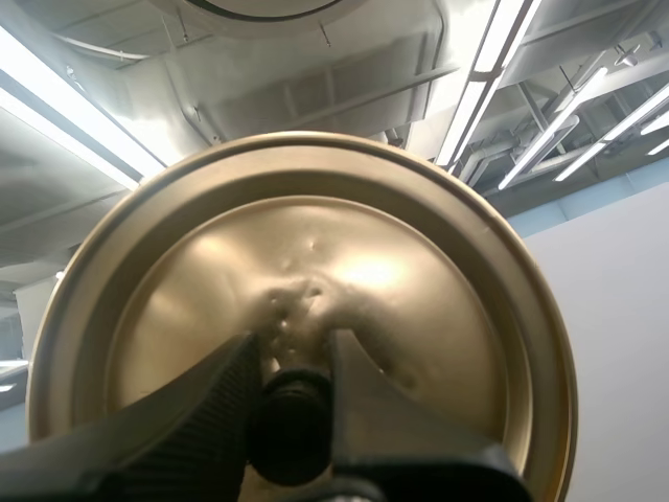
Between point x=114, y=30 and point x=1, y=335, the one more in the foreground is point x=114, y=30.
Measured from the camera, the farther of point x=456, y=20 and point x=598, y=98 is point x=598, y=98.
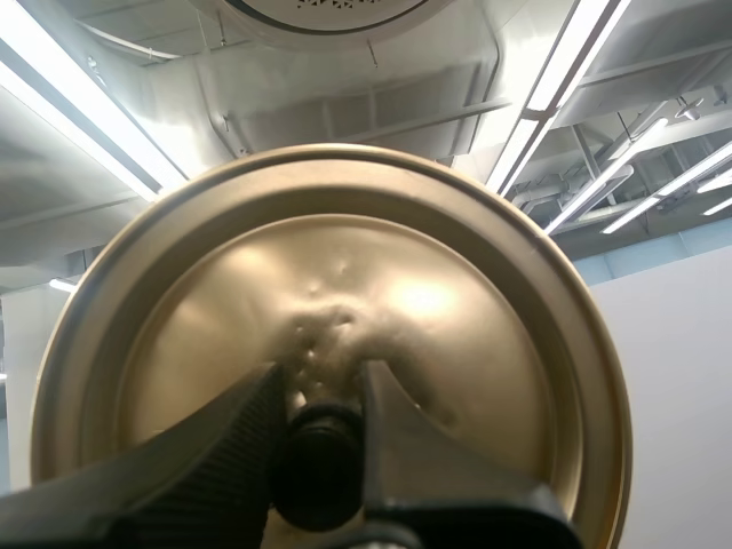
Between point x=479, y=71 and point x=33, y=39, the one more in the foreground is point x=33, y=39.
Measured from the camera, the farther of point x=591, y=184 and point x=127, y=48 is point x=591, y=184.
